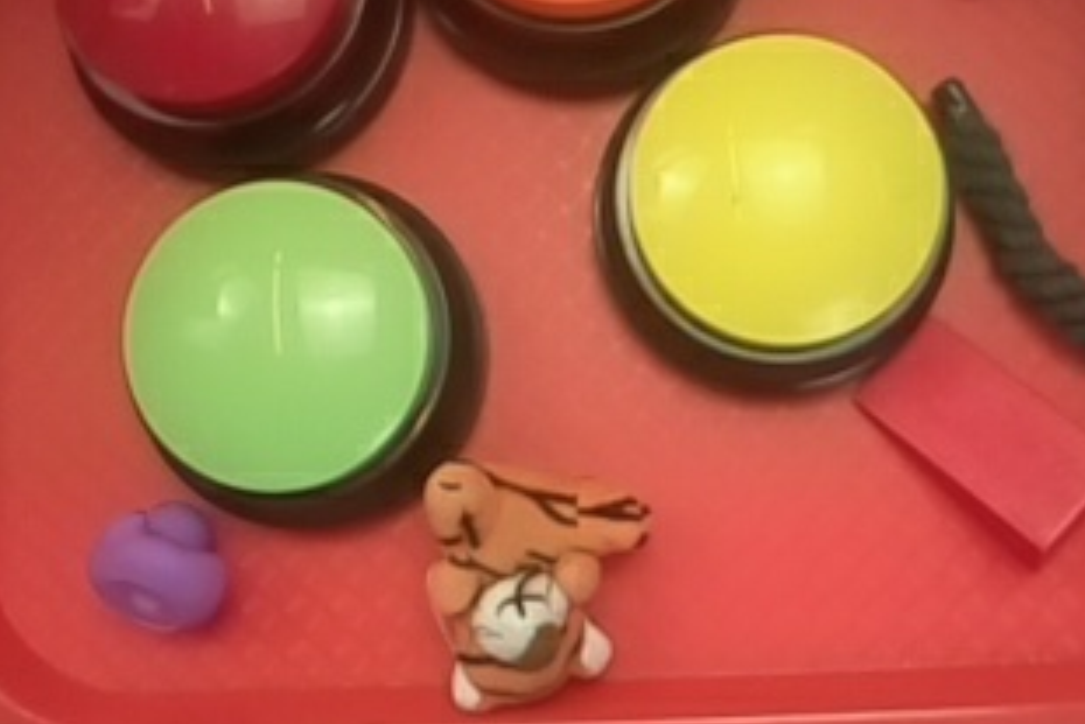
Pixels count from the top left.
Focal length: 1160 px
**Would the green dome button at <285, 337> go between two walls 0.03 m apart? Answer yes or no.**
no

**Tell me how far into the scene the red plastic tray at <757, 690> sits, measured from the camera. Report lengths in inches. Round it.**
11 in

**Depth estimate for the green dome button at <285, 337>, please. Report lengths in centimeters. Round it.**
25 cm

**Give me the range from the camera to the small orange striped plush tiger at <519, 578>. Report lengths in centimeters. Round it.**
26 cm

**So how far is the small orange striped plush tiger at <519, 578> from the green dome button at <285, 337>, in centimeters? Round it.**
7 cm

